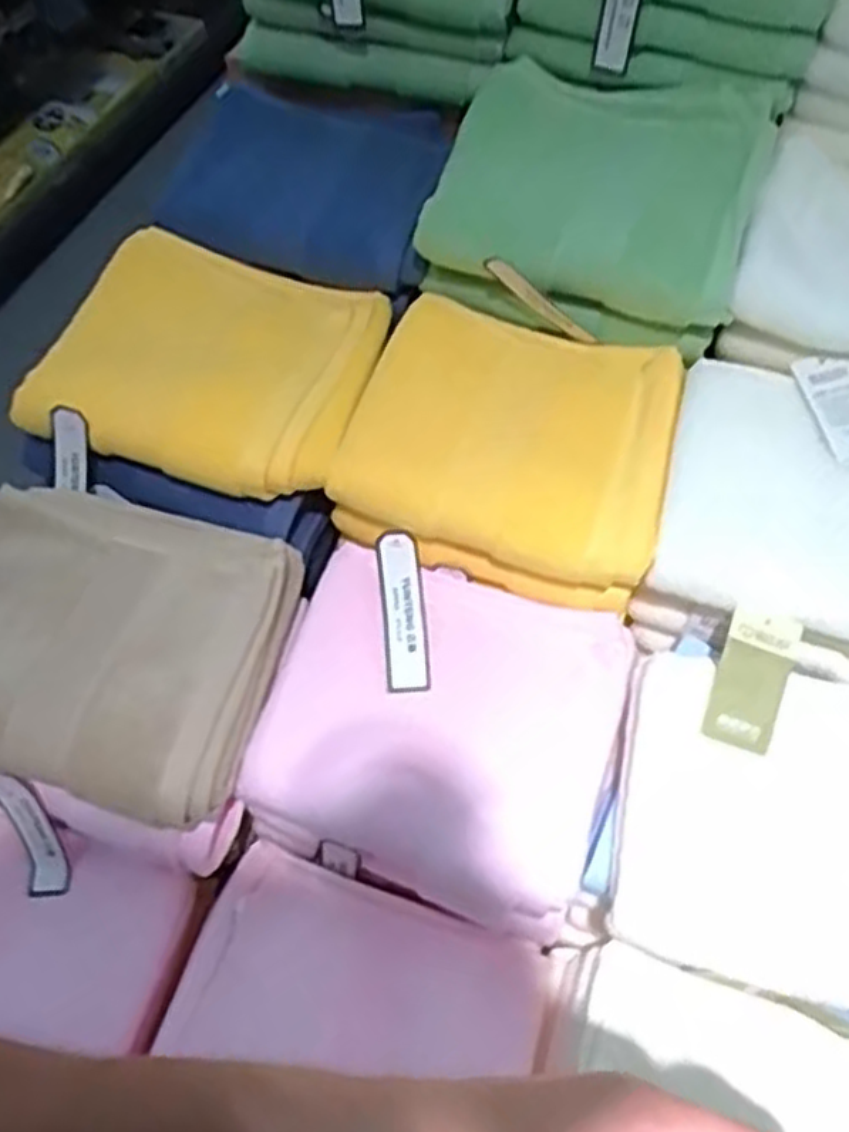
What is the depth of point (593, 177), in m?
0.612
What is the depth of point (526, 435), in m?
0.596
